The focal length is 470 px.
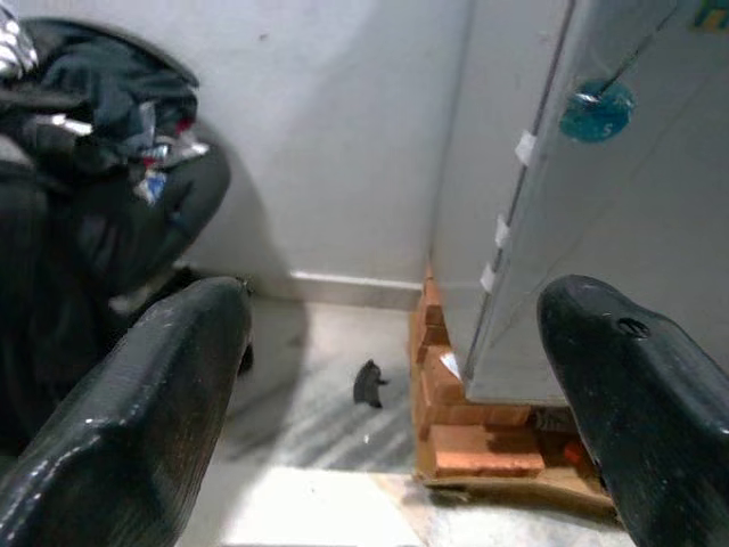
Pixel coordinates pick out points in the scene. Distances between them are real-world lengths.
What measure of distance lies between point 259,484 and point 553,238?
0.677m

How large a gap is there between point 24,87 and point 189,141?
272 mm

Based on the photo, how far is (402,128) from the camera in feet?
3.206

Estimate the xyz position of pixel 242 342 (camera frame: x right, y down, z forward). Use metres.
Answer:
(-0.027, 0.014, 0.099)

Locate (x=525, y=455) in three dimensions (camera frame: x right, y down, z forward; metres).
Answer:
(0.298, 0.341, 0.875)

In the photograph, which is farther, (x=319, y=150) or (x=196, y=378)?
(x=319, y=150)

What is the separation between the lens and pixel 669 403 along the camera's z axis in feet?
0.205

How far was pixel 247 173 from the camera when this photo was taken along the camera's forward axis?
105.3 centimetres

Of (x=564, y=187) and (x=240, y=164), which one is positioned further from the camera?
(x=240, y=164)

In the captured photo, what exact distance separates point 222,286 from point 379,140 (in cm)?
94.9

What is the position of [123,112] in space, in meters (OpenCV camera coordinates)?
(-0.387, -0.258, 0.732)

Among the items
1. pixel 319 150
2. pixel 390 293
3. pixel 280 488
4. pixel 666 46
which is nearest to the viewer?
pixel 666 46

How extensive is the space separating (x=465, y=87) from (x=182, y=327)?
90.0 cm

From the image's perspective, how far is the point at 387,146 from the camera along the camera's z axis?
3.282 ft

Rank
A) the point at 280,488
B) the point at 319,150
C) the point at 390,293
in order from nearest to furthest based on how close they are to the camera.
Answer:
1. the point at 280,488
2. the point at 319,150
3. the point at 390,293

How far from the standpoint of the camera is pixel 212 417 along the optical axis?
8.1 centimetres

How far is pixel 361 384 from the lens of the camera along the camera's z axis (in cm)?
104.9

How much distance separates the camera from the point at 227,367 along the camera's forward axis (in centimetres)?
8.8

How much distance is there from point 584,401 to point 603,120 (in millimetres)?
498

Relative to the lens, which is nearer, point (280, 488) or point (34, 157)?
point (34, 157)

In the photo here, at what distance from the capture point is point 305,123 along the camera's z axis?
981mm

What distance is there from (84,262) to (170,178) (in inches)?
8.88

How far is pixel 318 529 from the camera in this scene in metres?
0.812
